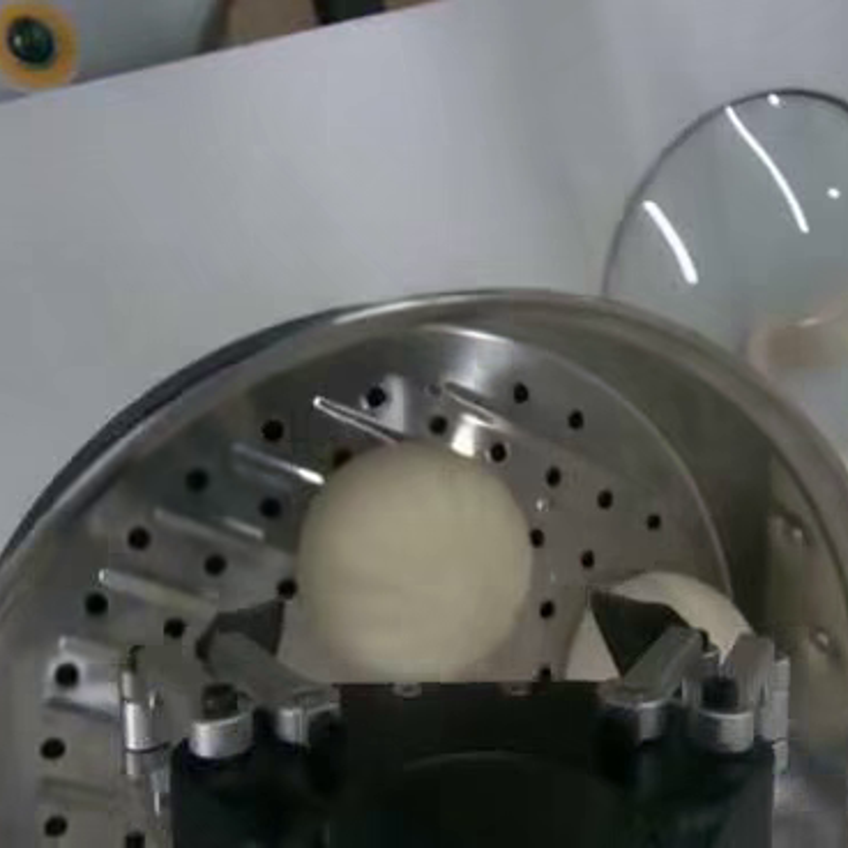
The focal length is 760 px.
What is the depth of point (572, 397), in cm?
27.9
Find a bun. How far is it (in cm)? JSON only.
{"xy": [415, 561], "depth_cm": 23.0}
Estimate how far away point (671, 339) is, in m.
0.207
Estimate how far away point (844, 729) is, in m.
0.265
